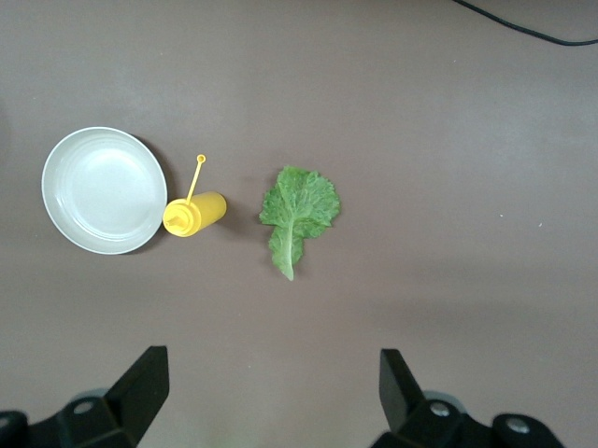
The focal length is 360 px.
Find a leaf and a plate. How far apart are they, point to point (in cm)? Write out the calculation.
Leaf: pixel (302, 204), depth: about 56.0 cm
Plate: pixel (103, 179), depth: about 57.6 cm
Gap in the image plane: about 32.2 cm
Depth gap = 57.6 - 56.0 = 1.6 cm
Straight-line distance = sqrt(gap in the image plane^2 + depth gap^2) = sqrt(32.2^2 + 1.6^2) = 32.2 cm
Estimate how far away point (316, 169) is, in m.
0.572
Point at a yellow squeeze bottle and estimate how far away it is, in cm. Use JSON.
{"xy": [190, 215], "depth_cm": 43.4}
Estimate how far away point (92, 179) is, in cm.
57.6
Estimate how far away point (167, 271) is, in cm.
60.6
